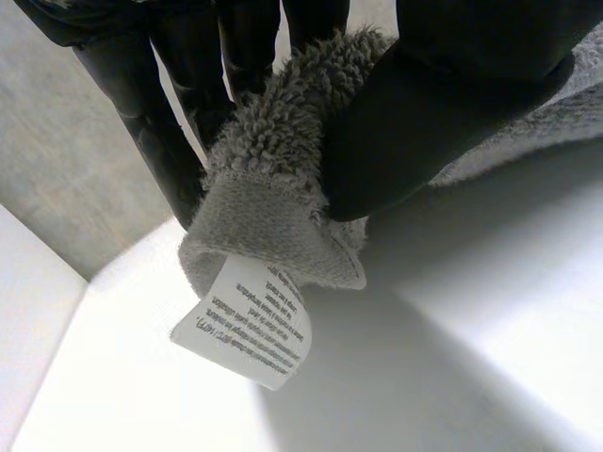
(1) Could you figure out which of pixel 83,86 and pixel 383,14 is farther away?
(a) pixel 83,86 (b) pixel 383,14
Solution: b
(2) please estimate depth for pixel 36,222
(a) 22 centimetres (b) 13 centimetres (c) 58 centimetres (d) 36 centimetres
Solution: c
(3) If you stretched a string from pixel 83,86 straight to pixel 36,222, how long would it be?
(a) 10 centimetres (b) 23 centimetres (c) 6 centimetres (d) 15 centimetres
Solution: b
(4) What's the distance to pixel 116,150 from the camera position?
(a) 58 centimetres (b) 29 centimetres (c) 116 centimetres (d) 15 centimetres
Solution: a
